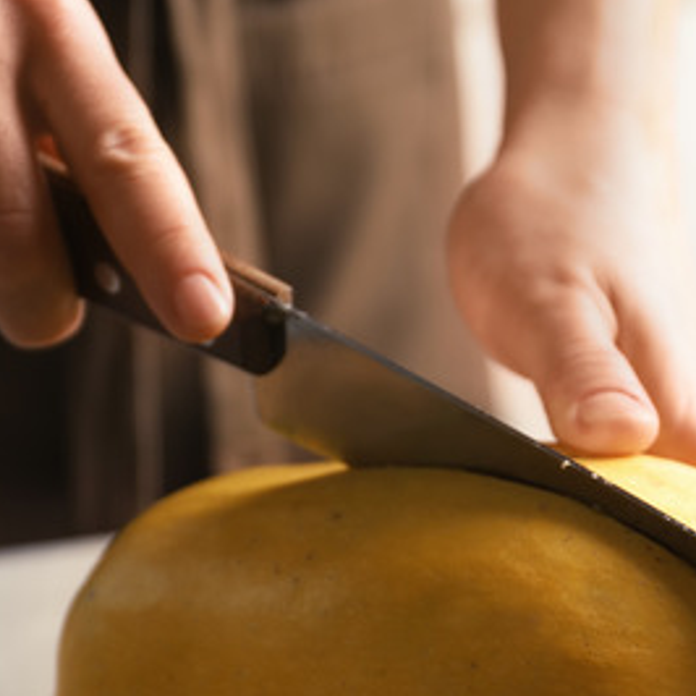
### For the wooden knife handle, is its width over 4 centimetres?
no

